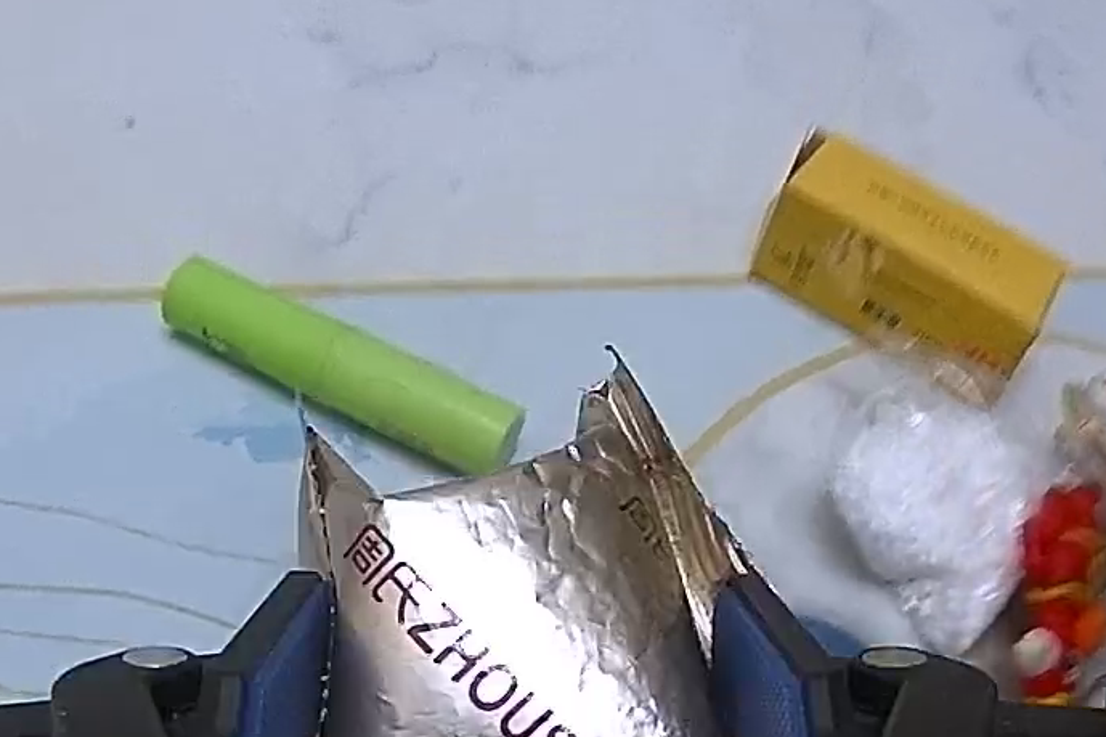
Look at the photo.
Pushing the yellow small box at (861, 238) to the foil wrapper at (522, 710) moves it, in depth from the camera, closer
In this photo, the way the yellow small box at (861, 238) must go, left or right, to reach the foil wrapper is left.
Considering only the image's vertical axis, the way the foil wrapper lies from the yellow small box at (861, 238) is down.
